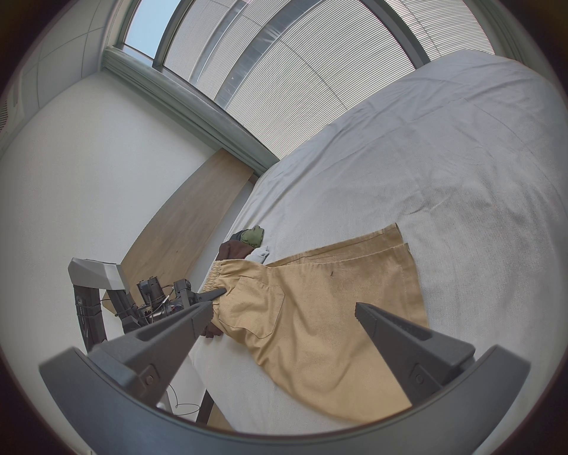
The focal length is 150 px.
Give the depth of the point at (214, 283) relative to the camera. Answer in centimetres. 35.6 centimetres
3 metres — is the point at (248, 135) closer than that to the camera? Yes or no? Yes
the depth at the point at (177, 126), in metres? 1.102 metres
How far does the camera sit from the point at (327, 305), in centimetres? 22.4 centimetres
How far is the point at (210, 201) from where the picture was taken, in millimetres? 1081 millimetres
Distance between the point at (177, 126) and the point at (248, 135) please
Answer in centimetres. 73.4 centimetres
